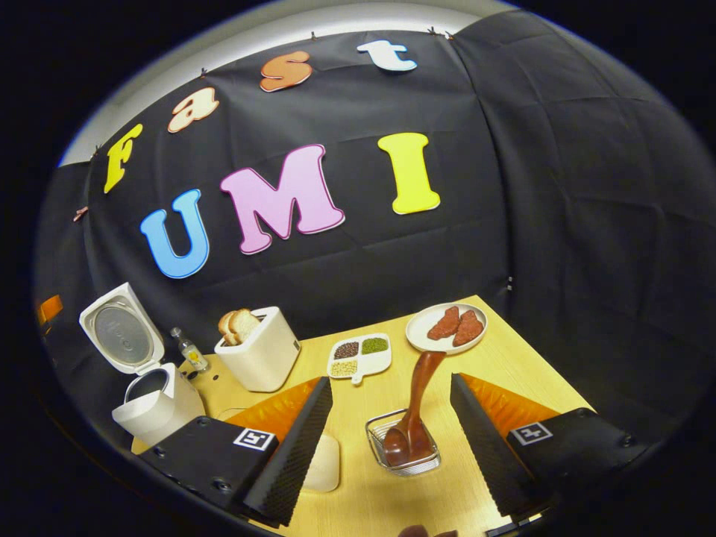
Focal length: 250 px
What is the distance between the camera and the spot at (374, 117)? Answer in m. No need to be exact. Just the number.

0.64

What is the distance between the camera and the spot at (526, 318)? Answer in m. No need to be exact. Just the number.

0.78

From the viewpoint of this shot, is the spot at (269, 422) under 0.2 metres away?

Yes.

how far away is the spot at (458, 443) from the camera in this shot
Answer in m. No need to be exact. Just the number.

0.23

What distance separates the spot at (520, 393) from the camera? Answer in m. No need to be exact. Just the number.

0.27

Say which is more distant from the camera: the spot at (344, 446) or the spot at (434, 258).

spot at (434, 258)

Give the 3D distance separating the spot at (269, 422) and the spot at (520, 393). Answer in m. No need to be exact. Just the number.

0.39

What's the length of the vector from the spot at (344, 446) to the spot at (374, 117)? Answer in m. No need to be exact. Just the number.

0.97

